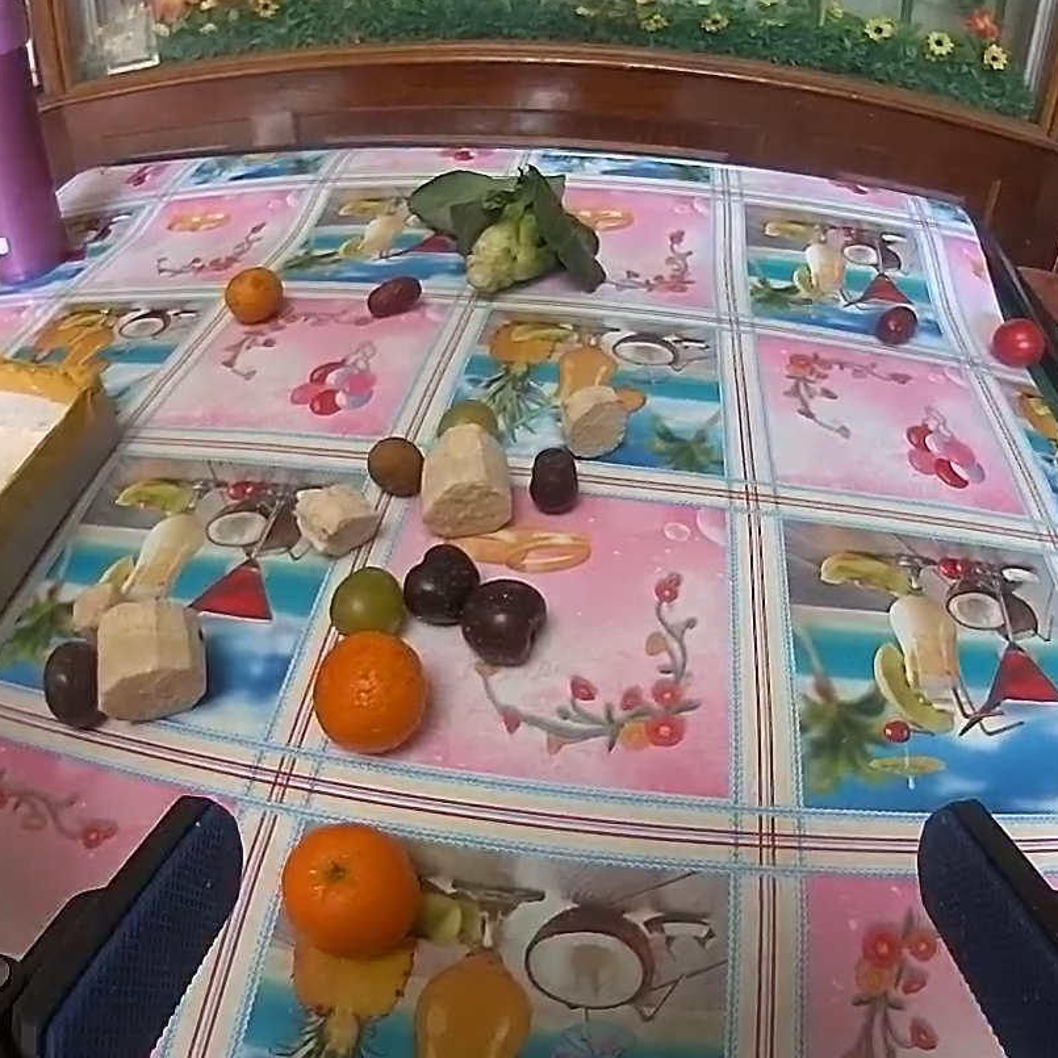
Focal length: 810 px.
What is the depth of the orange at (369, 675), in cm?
23.0
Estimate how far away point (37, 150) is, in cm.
42.3
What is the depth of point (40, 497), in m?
0.271
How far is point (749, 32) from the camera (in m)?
1.062
